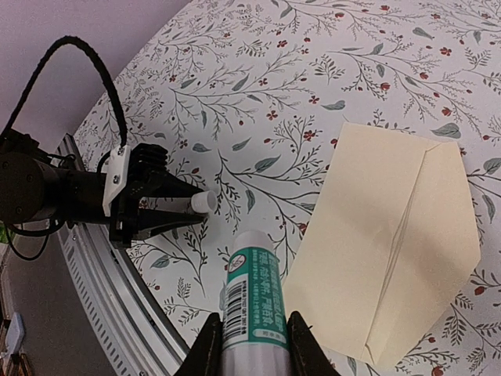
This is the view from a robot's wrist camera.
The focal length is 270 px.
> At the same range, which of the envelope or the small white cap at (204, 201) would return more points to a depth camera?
the envelope
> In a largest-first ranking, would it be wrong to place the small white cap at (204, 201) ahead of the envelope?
yes
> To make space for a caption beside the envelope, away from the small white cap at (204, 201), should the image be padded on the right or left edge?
right
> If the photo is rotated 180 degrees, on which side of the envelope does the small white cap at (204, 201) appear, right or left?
right
